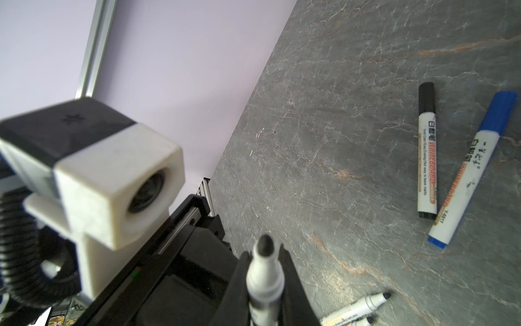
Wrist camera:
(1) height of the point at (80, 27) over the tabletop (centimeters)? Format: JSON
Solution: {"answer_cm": 41.1}
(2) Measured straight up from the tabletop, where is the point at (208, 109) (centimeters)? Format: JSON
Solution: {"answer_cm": 9.4}
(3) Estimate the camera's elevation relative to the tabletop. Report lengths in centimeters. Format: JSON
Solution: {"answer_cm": 24.6}
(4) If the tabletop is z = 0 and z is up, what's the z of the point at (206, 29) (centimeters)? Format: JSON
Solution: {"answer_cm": 17.8}
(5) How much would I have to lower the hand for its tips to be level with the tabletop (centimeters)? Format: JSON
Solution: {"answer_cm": 18.0}
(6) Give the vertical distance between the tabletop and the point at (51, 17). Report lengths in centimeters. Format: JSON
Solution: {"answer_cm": 45.5}
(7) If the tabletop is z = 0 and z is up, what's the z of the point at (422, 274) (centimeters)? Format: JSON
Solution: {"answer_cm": 0.0}
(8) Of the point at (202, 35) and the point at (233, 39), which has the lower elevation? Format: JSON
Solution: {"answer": "point at (233, 39)"}
